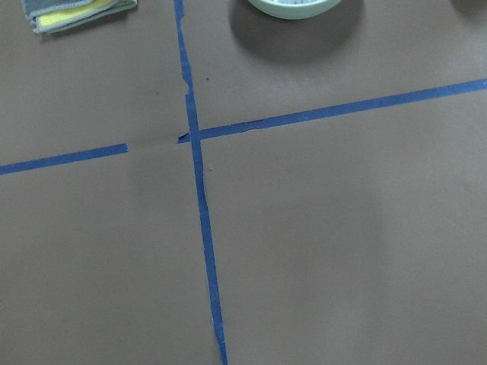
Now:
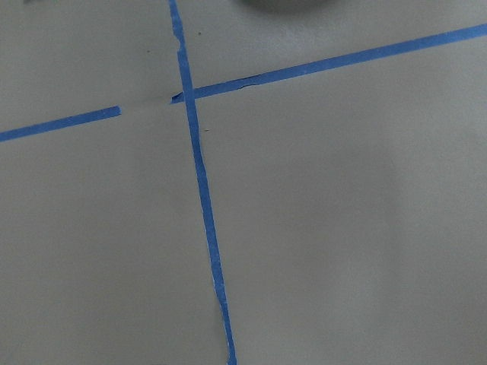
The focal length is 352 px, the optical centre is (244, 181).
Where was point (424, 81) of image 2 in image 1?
[418, 131]
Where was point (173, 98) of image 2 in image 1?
[180, 138]
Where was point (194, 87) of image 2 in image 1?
[200, 128]
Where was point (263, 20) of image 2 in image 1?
[268, 69]
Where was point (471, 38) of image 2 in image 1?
[461, 93]
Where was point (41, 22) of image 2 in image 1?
[56, 61]
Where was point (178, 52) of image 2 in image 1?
[186, 95]
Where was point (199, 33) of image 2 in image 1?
[207, 79]
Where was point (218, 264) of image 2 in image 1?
[217, 302]
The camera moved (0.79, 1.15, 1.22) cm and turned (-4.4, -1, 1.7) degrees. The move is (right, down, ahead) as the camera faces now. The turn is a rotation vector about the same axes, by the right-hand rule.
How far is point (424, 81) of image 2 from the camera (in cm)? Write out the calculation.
In image 1: (418, 131)
Lens distortion: small
Without the rotation = (418, 131) rotated by (4.4, 1, -1.7) degrees = (426, 97)
Parallax in y = 97 − 81 = 16 px
Pixels from centre = 97 − 181 = -84 px
Depth = (focal length × move down − pixels from centre × move ahead) / parallax = (352 × 1.15 − (-84) × 1.22) / 16 = (404.8 − (-102.48)) / 16 = 507.28 / 16 = 31.7 cm
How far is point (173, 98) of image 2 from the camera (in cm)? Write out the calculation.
In image 1: (180, 138)
Lens distortion: small
Without the rotation = (180, 138) rotated by (4.4, 1, -1.7) degrees = (184, 112)
Parallax in y = 112 − 98 = 14 px
Pixels from centre = 112 − 181 = -69 px
Depth = (focal length × move down − pixels from centre × move ahead) / parallax = (352 × 1.15 − (-69) × 1.22) / 14 = (404.8 − (-84.18)) / 14 = 488.98 / 14 = 34.9 cm
